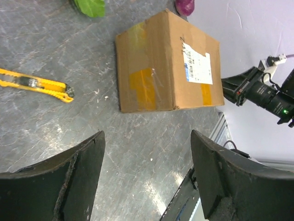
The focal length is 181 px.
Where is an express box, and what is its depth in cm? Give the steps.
Location: (167, 64)
Edge pixels: (164, 10), (172, 109)
Apparent size = sqrt((172 - 164)^2 + (109 - 10)^2) = 99 px
Real size ≈ 17.5 cm
Distance from the camera = focal length * real size / apparent size = 181 * 17.5 / 99 = 32.0 cm
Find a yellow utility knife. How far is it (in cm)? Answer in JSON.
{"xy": [36, 84], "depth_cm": 28.4}
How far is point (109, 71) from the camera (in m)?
0.401
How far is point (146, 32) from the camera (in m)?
0.343
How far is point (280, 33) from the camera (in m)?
0.598
